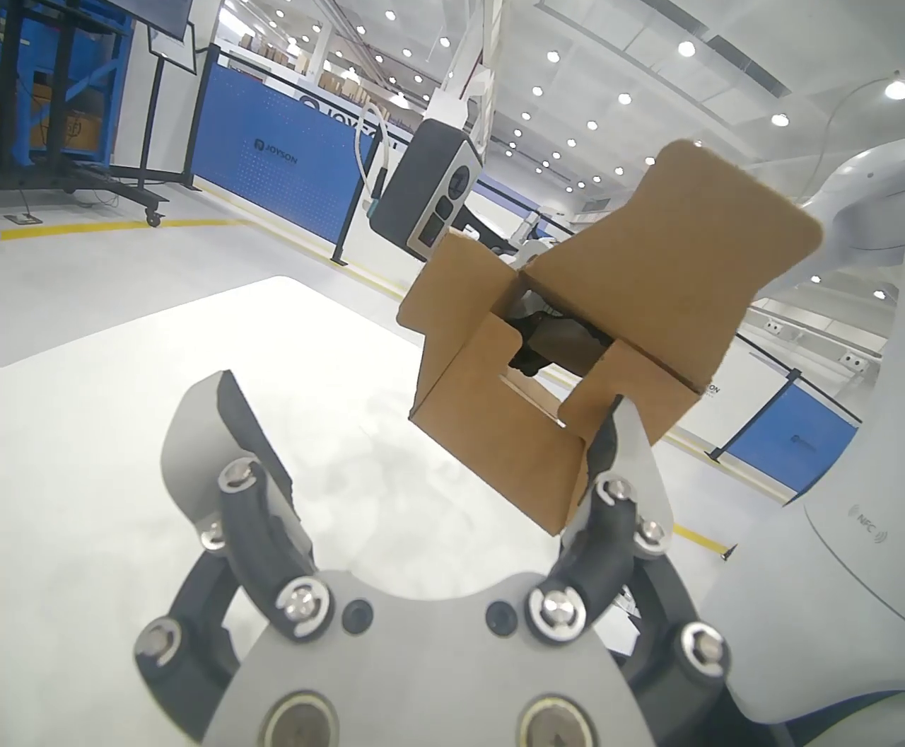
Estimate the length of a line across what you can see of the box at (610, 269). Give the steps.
Physical size ≈ 12.4 cm
Edge pixels: (458, 458), (707, 151)
Size in pixels = √((707 − 458)² + (458 − 151)²) = 395 px
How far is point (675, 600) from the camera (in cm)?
6.8
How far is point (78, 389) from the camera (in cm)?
27.2
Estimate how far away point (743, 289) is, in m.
0.08
